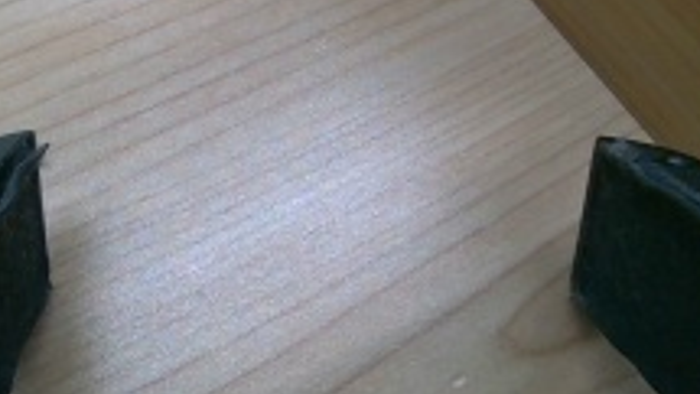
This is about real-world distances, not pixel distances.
distance from the spot at (503, 281) to the spot at (542, 34) is roughly 4.8 cm
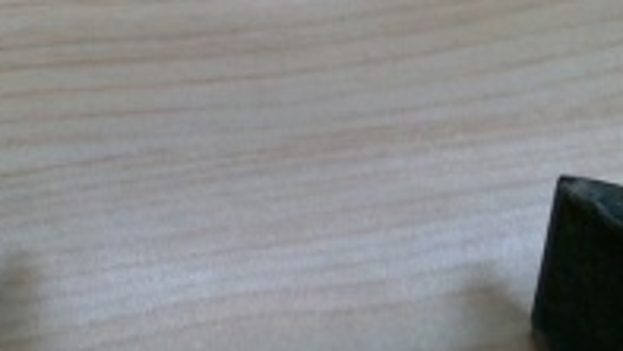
distance from the spot at (200, 295) to the spot at (434, 301) is roughly 3.6 cm
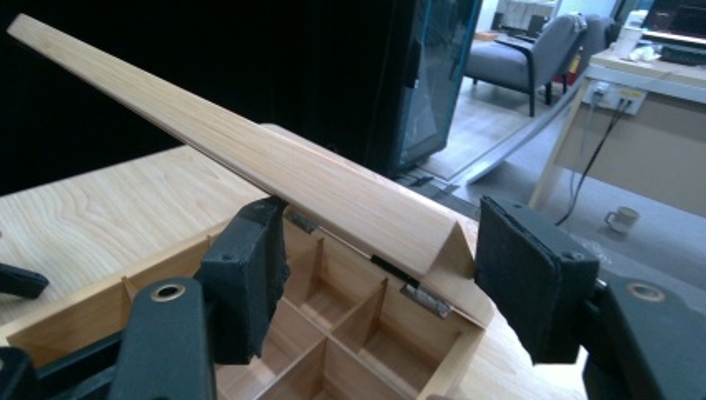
distance from the spot at (645, 269) to the spot at (90, 247) is roughly 187.2 cm
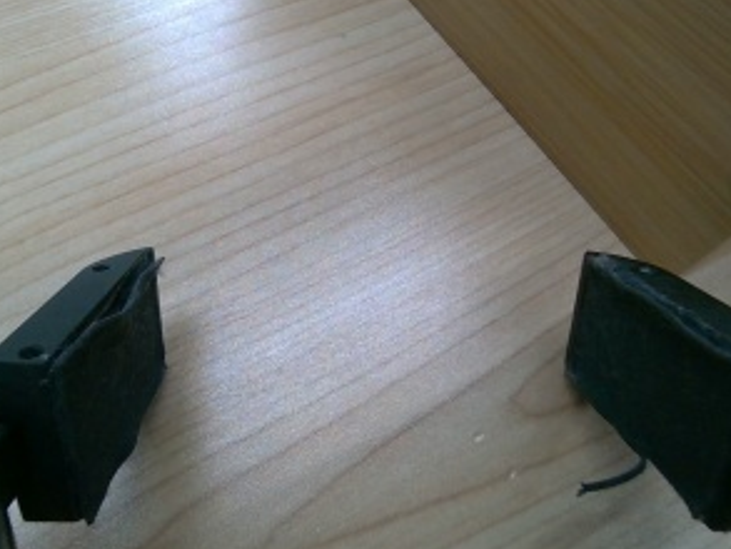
distance from the spot at (270, 51) to the spot at (248, 101) is roughly 1.8 cm
